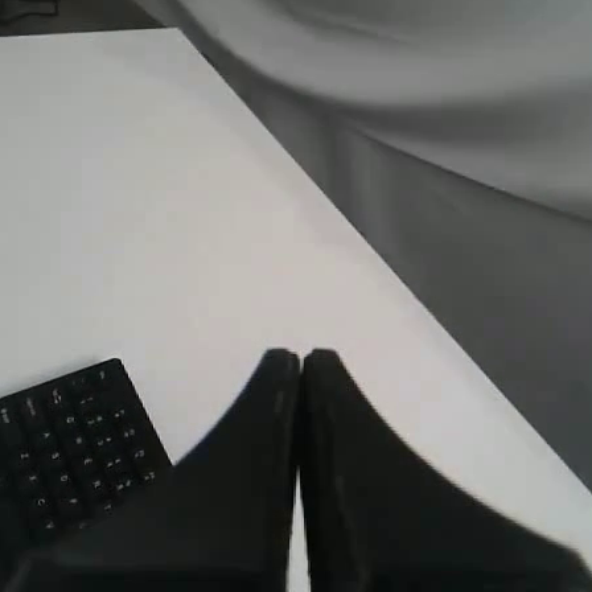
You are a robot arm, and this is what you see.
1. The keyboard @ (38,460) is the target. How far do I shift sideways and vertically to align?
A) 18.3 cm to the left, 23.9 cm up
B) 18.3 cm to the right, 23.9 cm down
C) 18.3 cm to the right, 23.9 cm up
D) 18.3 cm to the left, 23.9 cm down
D
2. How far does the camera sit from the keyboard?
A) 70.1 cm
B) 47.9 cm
B
